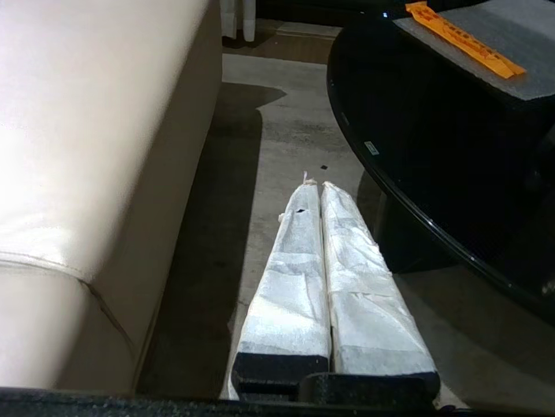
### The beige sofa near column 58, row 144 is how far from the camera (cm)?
around 45 cm

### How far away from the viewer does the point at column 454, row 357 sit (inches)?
around 29 in

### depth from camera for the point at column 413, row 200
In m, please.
around 0.43 m

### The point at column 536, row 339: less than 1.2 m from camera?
yep

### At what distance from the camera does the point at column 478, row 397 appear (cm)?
around 69 cm

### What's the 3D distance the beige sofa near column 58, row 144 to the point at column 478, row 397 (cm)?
around 81 cm

